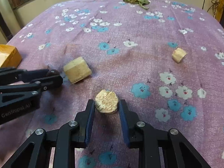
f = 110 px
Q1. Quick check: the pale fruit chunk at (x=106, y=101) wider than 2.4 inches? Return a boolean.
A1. false

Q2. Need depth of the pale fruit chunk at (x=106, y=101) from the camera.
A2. 12.0 centimetres

